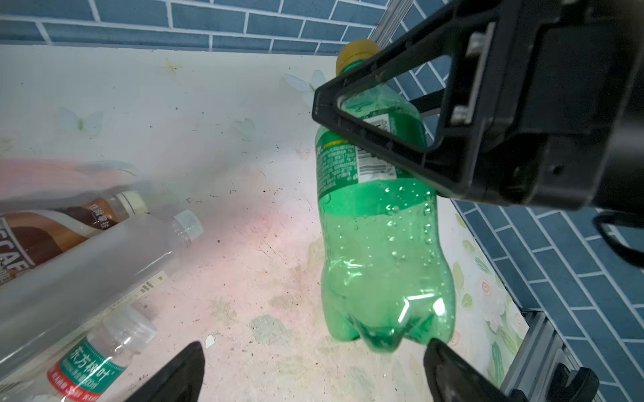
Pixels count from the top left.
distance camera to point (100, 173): 10.3 inches.
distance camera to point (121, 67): 12.5 inches.
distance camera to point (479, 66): 2.8 inches.
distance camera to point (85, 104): 11.1 inches.
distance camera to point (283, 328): 11.1 inches.
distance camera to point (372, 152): 3.8 inches.
